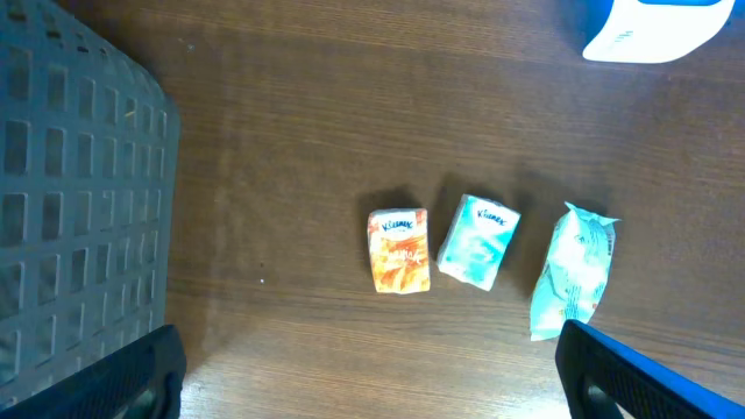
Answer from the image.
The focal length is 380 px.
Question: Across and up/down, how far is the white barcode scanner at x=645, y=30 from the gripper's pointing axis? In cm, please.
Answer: 22.1 centimetres right; 7.0 centimetres up

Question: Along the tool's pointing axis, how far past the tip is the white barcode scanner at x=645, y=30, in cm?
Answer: 26.6 centimetres

